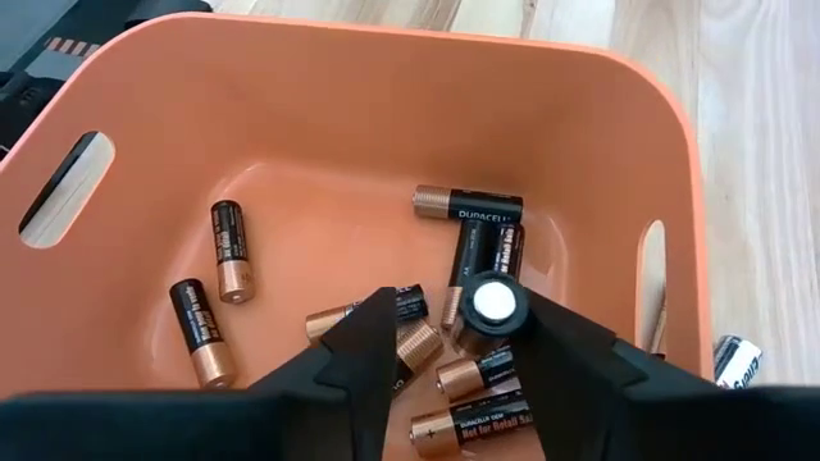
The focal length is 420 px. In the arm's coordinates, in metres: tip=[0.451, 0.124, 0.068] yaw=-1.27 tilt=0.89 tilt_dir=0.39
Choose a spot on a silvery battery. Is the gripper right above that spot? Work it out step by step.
Silvery battery: pixel (738, 356)
Where the gripper would land: (458, 353)
Offset right in the picture ~ 0.101 m
Offset up in the picture ~ -0.003 m
Picture right, in the arm's axes = (cos(yaw), sin(yaw)) = (cos(-1.27), sin(-1.27)) = (0.296, -0.955)
Picture up, in the arm's axes = (-sin(yaw), cos(yaw)) = (0.955, 0.296)
Move = offset right * picture right + offset up * picture up = 0.101 * (0.296, -0.955) + (-0.003) * (0.955, 0.296) = (0.027, -0.097) m
Goal = tip + move = (0.451, 0.124) + (0.027, -0.097) = (0.478, 0.027) m
Length of the move = sqrt(0.027**2 + (-0.097)**2) = 0.101 m
Lined up (within 0.02 m)? 0.101 >= 0.02, so no
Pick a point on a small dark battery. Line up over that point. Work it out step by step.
Small dark battery: pixel (440, 202)
Where the gripper would land: (458, 353)
Offset right in the picture ~ -0.005 m
Offset up in the picture ~ 0.065 m
Picture right, in the arm's axes = (cos(yaw), sin(yaw)) = (cos(-1.27), sin(-1.27)) = (0.296, -0.955)
Picture up, in the arm's axes = (-sin(yaw), cos(yaw)) = (0.955, 0.296)
Move = offset right * picture right + offset up * picture up = -0.005 * (0.296, -0.955) + 0.065 * (0.955, 0.296) = (0.061, 0.024) m
Goal = tip + move = (0.451, 0.124) + (0.061, 0.024) = (0.512, 0.148) m
Length of the move = sqrt(0.061**2 + 0.024**2) = 0.066 m
Already lined up (within 0.02 m)? 0.066 >= 0.02, so no
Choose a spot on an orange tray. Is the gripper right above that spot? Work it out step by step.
Orange tray: pixel (291, 117)
Where the gripper would land: (458, 353)
Offset right in the picture ~ -0.069 m
Offset up in the picture ~ 0.099 m
Picture right, in the arm's axes = (cos(yaw), sin(yaw)) = (cos(-1.27), sin(-1.27)) = (0.296, -0.955)
Picture up, in the arm's axes = (-sin(yaw), cos(yaw)) = (0.955, 0.296)
Move = offset right * picture right + offset up * picture up = -0.069 * (0.296, -0.955) + 0.099 * (0.955, 0.296) = (0.074, 0.095) m
Goal = tip + move = (0.451, 0.124) + (0.074, 0.095) = (0.525, 0.219) m
Length of the move = sqrt(0.074**2 + 0.095**2) = 0.120 m
Lined up (within 0.02 m)? 0.120 >= 0.02, so no
